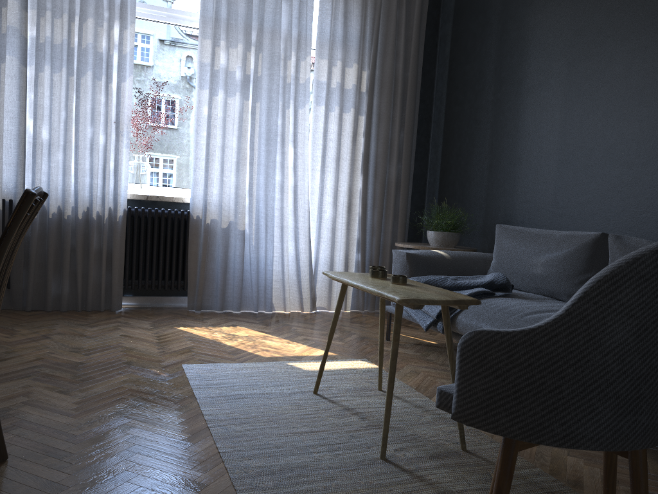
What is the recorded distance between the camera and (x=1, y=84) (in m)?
3.65

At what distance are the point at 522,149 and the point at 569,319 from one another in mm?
3017

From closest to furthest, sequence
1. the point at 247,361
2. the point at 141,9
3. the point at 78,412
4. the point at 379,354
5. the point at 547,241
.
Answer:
the point at 78,412
the point at 379,354
the point at 247,361
the point at 547,241
the point at 141,9

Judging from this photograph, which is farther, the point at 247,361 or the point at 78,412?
the point at 247,361

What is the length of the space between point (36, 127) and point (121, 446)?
2.67m

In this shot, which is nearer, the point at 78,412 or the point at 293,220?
the point at 78,412

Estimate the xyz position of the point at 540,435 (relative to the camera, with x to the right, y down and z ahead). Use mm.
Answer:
(435, 369, 1171)

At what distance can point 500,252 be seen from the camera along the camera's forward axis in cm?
348

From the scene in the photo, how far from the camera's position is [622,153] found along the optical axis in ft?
10.3

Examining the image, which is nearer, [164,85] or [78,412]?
[78,412]

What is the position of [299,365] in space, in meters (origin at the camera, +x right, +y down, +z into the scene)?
(-0.15, 0.56, 2.94)

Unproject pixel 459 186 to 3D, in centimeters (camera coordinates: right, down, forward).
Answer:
(105, -56, 459)

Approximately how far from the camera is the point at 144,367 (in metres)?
2.73

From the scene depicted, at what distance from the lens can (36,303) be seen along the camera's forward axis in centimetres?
387

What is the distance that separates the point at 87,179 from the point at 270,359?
193cm

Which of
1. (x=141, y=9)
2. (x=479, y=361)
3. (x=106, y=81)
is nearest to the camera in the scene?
(x=479, y=361)

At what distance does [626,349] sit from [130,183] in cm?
372

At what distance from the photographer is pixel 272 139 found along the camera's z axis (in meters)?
4.28

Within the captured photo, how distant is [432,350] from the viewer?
137 inches

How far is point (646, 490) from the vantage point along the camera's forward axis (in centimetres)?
125

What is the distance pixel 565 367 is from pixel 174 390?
68.8 inches

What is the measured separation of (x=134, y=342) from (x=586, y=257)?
247cm

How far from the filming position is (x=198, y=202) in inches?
165
